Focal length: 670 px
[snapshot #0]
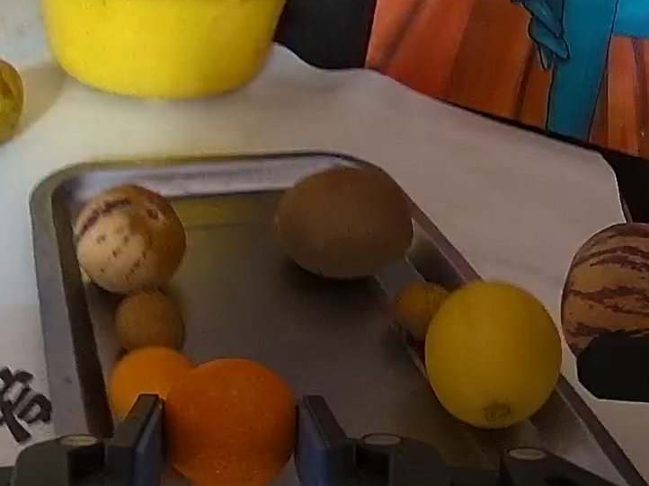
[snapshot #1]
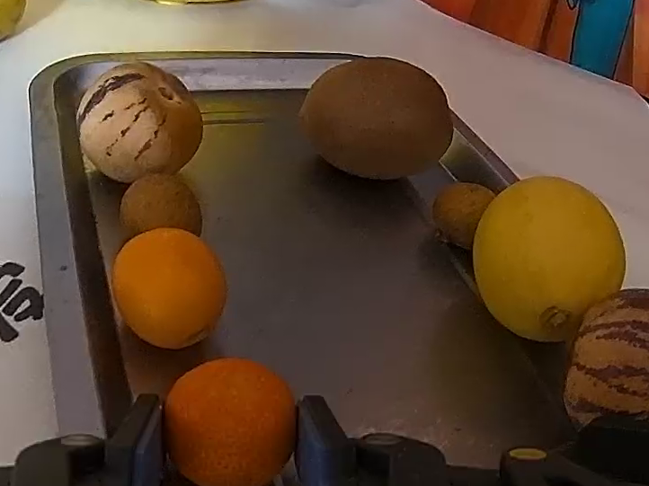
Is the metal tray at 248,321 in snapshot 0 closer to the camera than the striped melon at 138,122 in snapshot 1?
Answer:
No
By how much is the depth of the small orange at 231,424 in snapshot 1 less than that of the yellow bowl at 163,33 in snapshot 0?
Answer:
0.274 m
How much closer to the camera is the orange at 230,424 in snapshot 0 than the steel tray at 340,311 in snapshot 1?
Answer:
0.083 m
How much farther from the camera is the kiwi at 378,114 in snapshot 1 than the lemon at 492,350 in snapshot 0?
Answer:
0.038 m
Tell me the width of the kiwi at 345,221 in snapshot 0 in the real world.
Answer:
0.067 m
